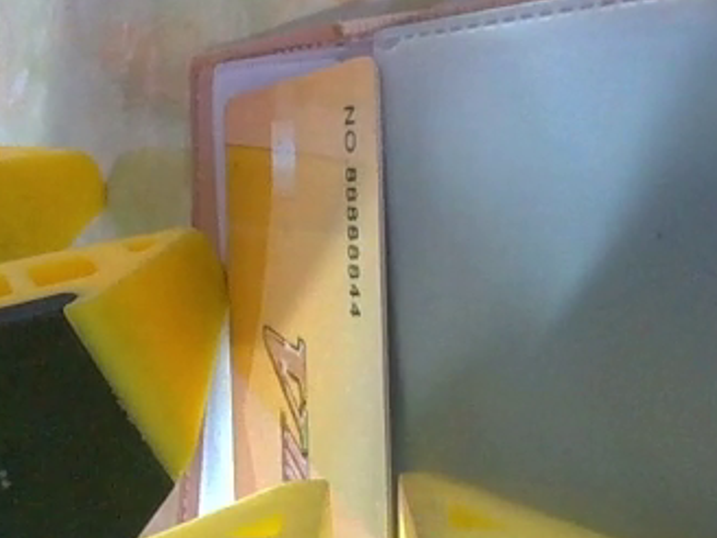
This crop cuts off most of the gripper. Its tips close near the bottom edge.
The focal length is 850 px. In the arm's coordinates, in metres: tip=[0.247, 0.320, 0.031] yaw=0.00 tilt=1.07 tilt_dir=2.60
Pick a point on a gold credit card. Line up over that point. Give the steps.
Gold credit card: pixel (307, 259)
Going straight down, the gripper lands at: (489, 485)
Offset right in the picture ≈ -0.037 m
Offset up in the picture ≈ 0.026 m
Picture right, in the arm's axes = (cos(yaw), sin(yaw)) = (cos(0.00), sin(0.00)) = (1.000, 0.000)
Picture up, in the arm's axes = (-sin(yaw), cos(yaw)) = (0.000, 1.000)
Move = offset right · picture right + offset up · picture up = -0.037 · (1.000, 0.000) + 0.026 · (0.000, 1.000) = (-0.037, 0.026) m
Goal = tip + move = (0.247, 0.320) + (-0.037, 0.026) = (0.210, 0.346) m
Distance to move = √((-0.037)² + 0.026²) = 0.045 m
Already lined up (within 0.02 m)? 0.045 ≥ 0.02, so no
